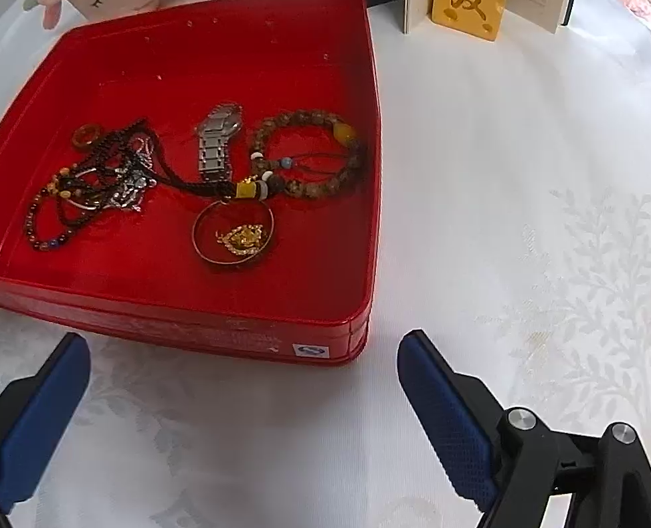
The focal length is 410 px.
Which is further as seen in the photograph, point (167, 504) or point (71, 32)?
point (71, 32)

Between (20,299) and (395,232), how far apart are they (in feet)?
0.693

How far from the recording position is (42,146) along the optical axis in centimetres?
25.4

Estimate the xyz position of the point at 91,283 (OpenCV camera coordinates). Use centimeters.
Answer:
(-14.3, 1.5, 22.4)

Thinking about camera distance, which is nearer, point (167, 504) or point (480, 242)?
point (167, 504)

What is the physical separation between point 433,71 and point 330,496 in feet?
0.967

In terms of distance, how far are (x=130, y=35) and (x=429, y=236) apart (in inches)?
10.80

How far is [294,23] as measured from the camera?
0.862 feet

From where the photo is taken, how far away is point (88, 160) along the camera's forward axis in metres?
0.267

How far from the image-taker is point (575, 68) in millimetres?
292

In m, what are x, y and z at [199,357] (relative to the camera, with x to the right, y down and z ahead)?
(-0.064, 0.050, 0.204)

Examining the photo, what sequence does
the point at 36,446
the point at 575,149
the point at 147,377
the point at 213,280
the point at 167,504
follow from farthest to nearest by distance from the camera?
the point at 575,149, the point at 213,280, the point at 147,377, the point at 167,504, the point at 36,446

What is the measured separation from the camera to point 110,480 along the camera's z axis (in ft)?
0.566

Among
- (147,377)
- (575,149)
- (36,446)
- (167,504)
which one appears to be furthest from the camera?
(575,149)

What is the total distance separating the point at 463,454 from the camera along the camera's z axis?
82 millimetres

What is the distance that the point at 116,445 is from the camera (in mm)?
181

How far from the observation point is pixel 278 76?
295 millimetres

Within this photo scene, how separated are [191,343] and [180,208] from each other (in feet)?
0.321

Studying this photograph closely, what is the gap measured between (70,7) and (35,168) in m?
0.347

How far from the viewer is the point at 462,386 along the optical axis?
0.093 meters

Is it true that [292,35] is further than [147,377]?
Yes

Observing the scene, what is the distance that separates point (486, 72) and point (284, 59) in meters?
0.166

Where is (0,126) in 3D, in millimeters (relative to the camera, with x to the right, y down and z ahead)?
(-221, -92, 205)
